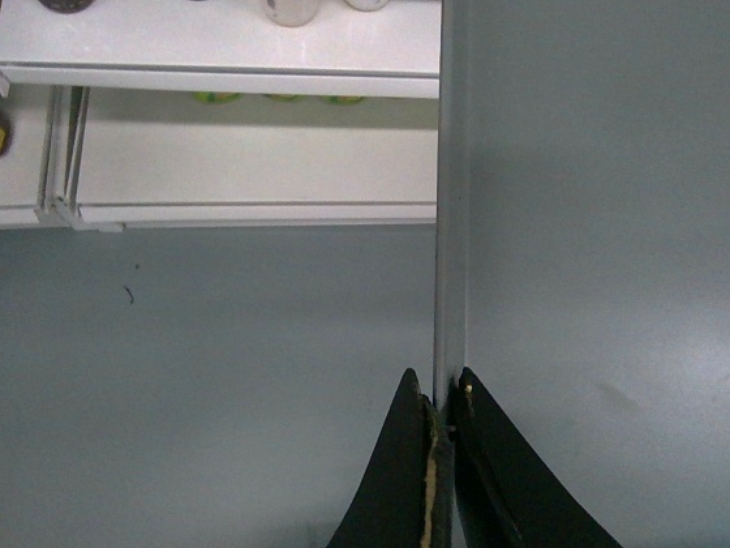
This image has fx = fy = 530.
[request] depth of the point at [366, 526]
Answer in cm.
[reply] 6.4 cm from the camera.
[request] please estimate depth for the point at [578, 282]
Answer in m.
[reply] That's 0.105 m.
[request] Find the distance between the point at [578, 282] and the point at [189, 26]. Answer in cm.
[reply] I get 61.8 cm.
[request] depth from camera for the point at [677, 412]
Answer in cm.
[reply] The point at [677, 412] sits about 10.4 cm away.
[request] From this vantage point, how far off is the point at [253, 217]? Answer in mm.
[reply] 843 mm, roughly.
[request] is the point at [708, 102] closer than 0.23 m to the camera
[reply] yes
